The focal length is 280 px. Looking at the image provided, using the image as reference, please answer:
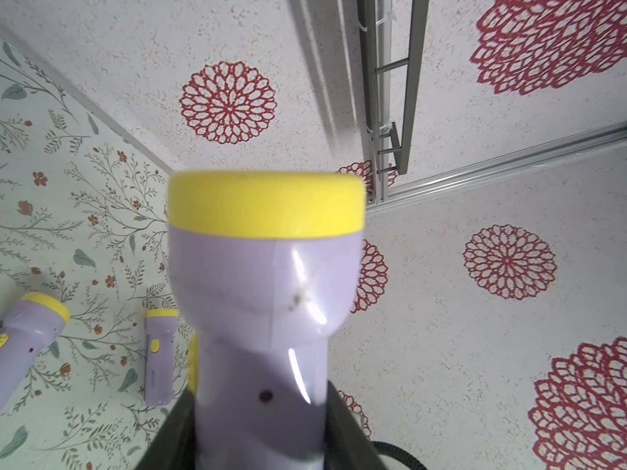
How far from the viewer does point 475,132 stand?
26.88 inches

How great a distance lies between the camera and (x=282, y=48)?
0.396m

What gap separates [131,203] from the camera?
0.387 metres

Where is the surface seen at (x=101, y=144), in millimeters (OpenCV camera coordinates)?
(-307, -123, 355)

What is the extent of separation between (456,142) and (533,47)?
0.684ft

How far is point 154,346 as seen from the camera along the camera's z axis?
1.133 ft

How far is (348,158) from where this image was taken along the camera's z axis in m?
0.671

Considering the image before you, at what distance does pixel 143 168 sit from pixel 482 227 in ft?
2.605

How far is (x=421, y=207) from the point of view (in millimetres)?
837

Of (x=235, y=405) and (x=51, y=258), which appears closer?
(x=235, y=405)

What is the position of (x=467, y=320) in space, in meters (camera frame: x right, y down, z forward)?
(0.352, 0.191, 0.732)

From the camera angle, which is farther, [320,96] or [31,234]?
[320,96]

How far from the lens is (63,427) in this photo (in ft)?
0.775

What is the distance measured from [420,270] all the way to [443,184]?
0.227 metres

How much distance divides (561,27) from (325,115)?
1.157 ft

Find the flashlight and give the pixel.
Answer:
[262,292]

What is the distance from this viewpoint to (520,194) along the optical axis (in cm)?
79.6

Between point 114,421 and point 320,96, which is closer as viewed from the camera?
point 114,421
